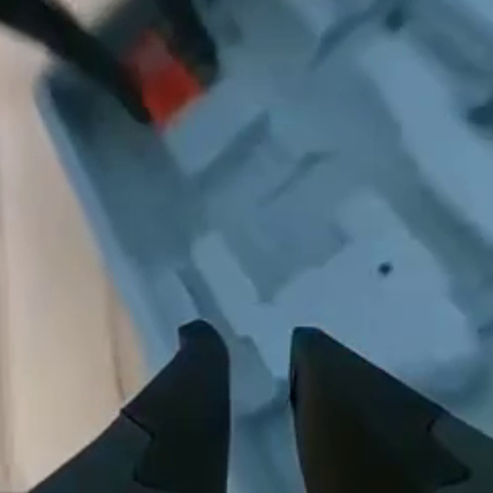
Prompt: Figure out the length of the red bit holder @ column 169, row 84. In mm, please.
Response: close to 25mm

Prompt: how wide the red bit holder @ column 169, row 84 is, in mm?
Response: Looks like 17mm.

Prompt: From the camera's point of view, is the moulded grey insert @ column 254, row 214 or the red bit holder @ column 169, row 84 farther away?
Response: The red bit holder is the more distant one.

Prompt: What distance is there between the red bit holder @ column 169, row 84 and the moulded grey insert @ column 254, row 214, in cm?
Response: It comes to 5.9cm.

